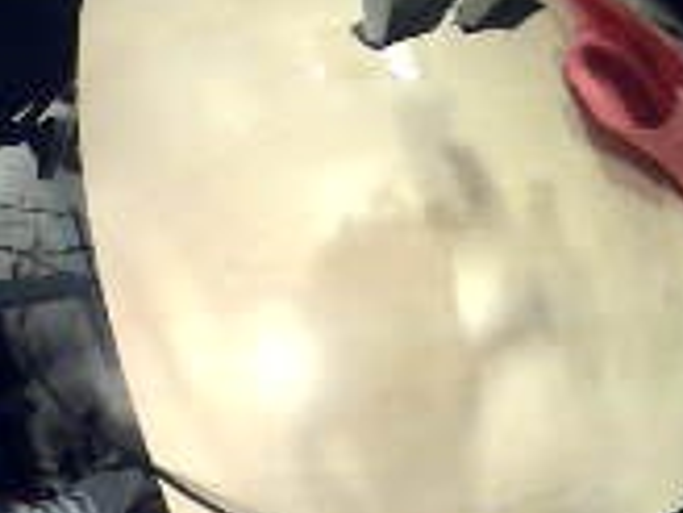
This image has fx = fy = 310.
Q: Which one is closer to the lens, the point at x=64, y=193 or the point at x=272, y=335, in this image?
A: The point at x=272, y=335
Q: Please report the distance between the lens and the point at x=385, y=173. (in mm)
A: About 184 mm
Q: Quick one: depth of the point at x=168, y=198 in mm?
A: About 193 mm
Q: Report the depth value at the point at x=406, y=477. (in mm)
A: About 162 mm
